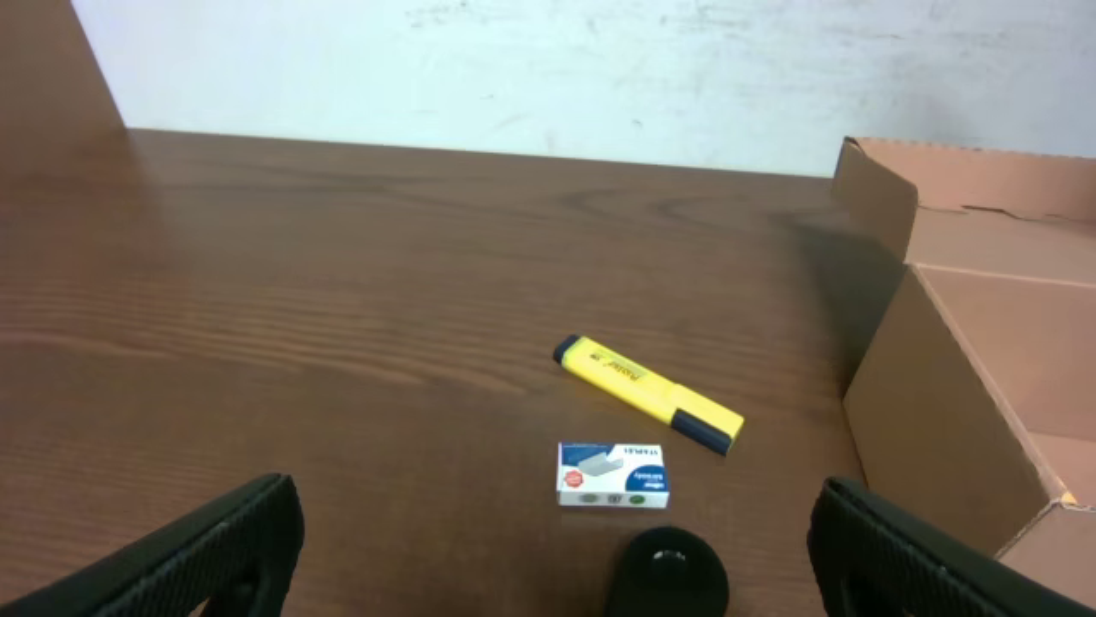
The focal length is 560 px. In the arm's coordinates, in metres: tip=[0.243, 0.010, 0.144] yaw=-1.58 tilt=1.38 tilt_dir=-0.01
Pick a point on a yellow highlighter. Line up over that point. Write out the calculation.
Yellow highlighter: at (694, 413)
Going straight down, the gripper lands: below the picture
Offset right in the picture ~ 0.083 m
Offset up in the picture ~ 0.152 m
Picture right, in the arm's axes = (cos(yaw), sin(yaw)) = (cos(-1.58), sin(-1.58)) = (-0.009, -1.000)
Picture up, in the arm's axes = (-sin(yaw), cos(yaw)) = (1.000, -0.009)
Move = offset right * picture right + offset up * picture up = 0.083 * (-0.009, -1.000) + 0.152 * (1.000, -0.009) = (0.151, -0.084) m
Goal = tip + move = (0.243, 0.010) + (0.151, -0.084) = (0.394, -0.074) m
Length of the move = sqrt(0.151**2 + (-0.084)**2) = 0.173 m
Lined up to begin with (within 0.02 m)? 0.173 >= 0.02, so no
